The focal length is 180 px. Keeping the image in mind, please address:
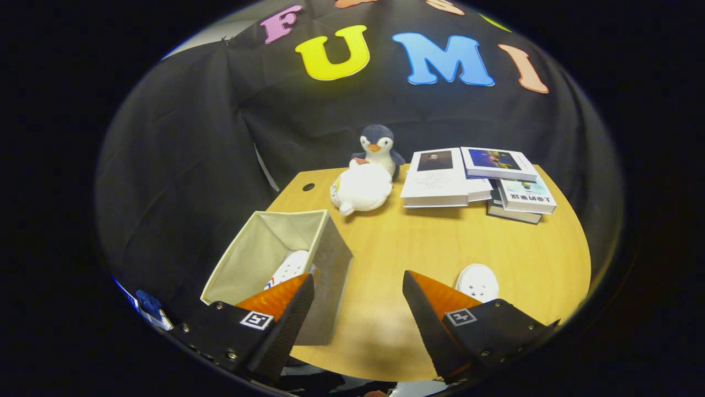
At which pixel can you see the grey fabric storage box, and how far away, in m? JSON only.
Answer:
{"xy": [330, 258], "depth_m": 0.303}

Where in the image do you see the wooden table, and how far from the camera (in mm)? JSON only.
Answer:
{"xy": [418, 242], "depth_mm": 393}

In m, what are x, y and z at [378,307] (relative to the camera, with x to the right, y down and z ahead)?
(0.041, 0.228, 0.298)

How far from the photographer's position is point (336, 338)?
0.259 m

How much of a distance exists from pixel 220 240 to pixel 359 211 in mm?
782

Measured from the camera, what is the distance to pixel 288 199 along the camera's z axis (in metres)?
0.703

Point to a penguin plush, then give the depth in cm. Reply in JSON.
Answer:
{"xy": [378, 146], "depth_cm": 50.5}

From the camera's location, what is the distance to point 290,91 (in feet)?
2.068

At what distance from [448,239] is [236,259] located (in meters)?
0.471

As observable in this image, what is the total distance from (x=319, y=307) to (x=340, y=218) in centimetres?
31.3

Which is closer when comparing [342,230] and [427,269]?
[427,269]

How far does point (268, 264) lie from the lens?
393 millimetres

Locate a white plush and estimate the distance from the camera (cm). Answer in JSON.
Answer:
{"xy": [361, 188], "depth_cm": 47.0}

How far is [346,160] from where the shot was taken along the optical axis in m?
0.852

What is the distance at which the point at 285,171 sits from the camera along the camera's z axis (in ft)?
3.261

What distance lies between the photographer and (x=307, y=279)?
135 millimetres

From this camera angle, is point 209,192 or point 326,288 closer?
point 326,288

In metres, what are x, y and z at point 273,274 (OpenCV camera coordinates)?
(-0.218, 0.205, 0.403)

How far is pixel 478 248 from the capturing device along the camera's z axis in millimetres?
328

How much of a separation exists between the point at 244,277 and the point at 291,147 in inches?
30.41

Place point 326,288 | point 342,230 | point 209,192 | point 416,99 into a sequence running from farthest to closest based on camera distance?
point 209,192 → point 416,99 → point 342,230 → point 326,288
